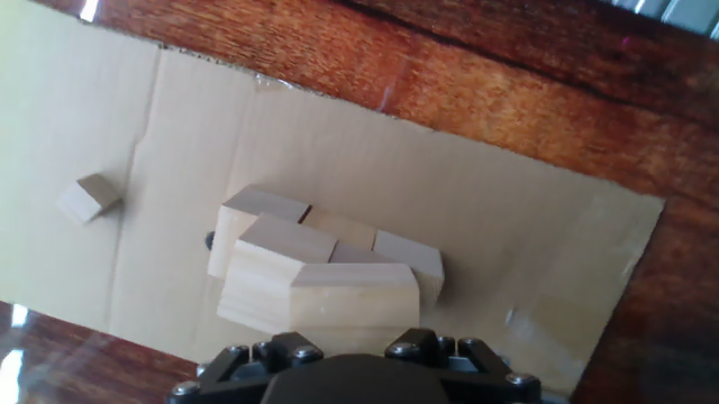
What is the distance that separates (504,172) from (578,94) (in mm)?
81

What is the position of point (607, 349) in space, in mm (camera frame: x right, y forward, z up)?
(219, 457, -136)

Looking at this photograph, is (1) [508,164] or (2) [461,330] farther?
(2) [461,330]

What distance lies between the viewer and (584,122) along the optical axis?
40.6 cm

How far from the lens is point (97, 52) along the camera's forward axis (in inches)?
16.77

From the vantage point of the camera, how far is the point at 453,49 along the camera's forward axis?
0.401 metres

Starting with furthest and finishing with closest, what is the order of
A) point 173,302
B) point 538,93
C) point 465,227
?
point 173,302
point 465,227
point 538,93

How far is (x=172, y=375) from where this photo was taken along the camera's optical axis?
0.519 metres

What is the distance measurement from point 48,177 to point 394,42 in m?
0.332

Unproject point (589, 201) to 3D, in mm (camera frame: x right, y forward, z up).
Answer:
(187, 420, -3)

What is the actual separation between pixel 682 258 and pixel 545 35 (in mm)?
220

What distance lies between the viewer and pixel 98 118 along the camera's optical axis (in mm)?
441

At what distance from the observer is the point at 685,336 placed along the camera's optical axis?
1.463 ft

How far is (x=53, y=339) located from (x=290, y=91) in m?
0.361

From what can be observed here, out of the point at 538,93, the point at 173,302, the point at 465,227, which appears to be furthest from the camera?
the point at 173,302

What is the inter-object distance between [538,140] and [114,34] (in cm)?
36.0

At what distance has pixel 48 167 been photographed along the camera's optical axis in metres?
0.459

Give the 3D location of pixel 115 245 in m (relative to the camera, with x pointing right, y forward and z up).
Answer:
(-0.231, 0.475, -0.044)

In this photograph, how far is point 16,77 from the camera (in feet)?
1.440

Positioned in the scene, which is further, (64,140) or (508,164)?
(64,140)

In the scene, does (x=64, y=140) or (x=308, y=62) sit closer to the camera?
(x=308, y=62)

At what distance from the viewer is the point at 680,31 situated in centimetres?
38.2

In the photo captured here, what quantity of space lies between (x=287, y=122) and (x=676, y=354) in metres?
0.398
